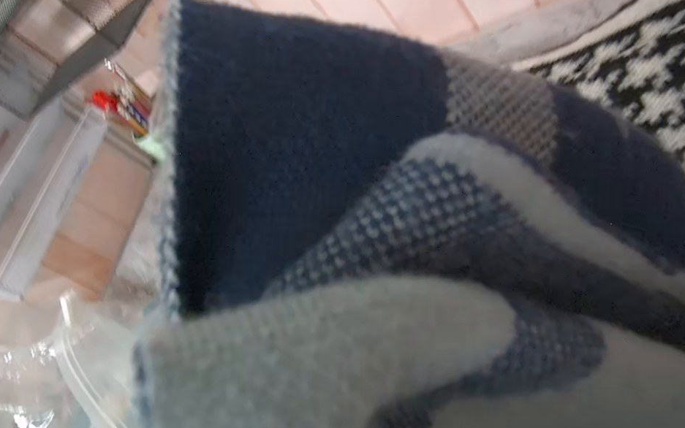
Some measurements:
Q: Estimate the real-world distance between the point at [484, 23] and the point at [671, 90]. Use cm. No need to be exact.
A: 29
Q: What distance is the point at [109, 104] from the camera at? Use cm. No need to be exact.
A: 56
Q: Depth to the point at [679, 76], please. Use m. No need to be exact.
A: 0.28
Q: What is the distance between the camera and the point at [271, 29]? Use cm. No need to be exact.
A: 6
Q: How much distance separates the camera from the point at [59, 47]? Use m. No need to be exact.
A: 0.71
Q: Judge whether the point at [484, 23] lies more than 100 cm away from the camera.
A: Nope.
